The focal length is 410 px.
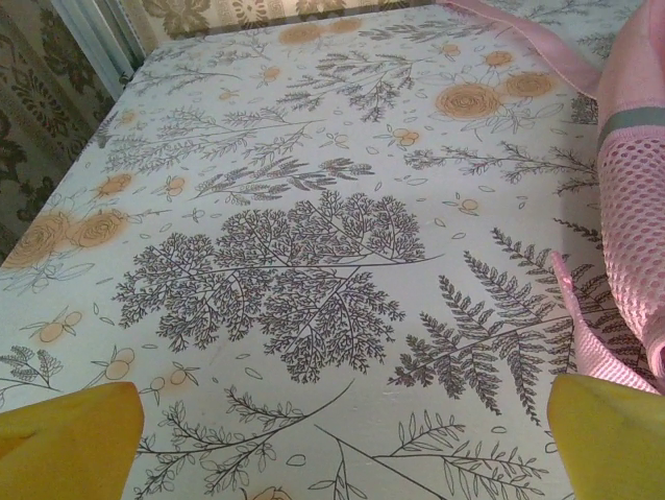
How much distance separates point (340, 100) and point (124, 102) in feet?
0.608

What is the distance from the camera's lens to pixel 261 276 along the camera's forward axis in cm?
19.9

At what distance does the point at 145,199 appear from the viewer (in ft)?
0.824

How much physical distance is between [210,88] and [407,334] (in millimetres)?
264

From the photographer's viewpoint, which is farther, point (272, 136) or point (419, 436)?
point (272, 136)

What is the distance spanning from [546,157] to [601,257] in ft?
0.226

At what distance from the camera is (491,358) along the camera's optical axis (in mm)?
156

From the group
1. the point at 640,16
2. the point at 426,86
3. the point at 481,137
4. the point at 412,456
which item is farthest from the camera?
the point at 426,86

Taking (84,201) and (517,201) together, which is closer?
(517,201)

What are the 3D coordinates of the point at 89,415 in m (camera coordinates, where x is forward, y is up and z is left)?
(0.078, -0.032, 0.047)

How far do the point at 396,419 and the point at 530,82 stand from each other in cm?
23.2

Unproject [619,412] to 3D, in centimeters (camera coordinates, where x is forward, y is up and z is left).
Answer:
(7.1, -2.9, -5.1)

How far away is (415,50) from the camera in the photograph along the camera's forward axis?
1.023 ft

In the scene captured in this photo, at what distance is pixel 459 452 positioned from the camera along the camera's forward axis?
137 millimetres

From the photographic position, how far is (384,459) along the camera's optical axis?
0.140m

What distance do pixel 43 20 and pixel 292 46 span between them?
0.222m

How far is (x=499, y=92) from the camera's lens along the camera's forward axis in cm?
26.1

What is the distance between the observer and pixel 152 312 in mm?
196

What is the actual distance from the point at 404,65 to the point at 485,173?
0.131 m

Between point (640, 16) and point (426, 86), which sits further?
point (426, 86)

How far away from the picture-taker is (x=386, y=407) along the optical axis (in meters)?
0.151

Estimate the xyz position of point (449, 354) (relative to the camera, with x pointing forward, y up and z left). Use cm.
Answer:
(16.0, -4.1, -4.6)

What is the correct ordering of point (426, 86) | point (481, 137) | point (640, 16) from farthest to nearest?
1. point (426, 86)
2. point (481, 137)
3. point (640, 16)
